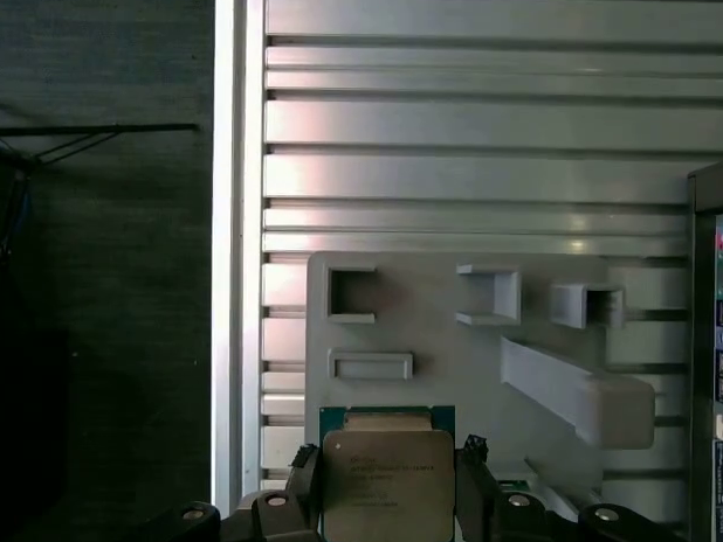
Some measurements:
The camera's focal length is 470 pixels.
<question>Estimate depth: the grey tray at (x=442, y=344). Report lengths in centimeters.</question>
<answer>33.3 cm.</answer>
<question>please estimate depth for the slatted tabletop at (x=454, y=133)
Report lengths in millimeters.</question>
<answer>339 mm.</answer>
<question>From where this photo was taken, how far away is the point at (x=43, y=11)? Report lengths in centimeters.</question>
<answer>117.2 cm.</answer>
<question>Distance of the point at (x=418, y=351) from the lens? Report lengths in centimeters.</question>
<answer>33.2 cm.</answer>
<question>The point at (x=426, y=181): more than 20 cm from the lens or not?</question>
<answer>Yes.</answer>
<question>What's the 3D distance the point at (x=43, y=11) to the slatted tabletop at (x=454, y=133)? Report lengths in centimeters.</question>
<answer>133.2 cm.</answer>
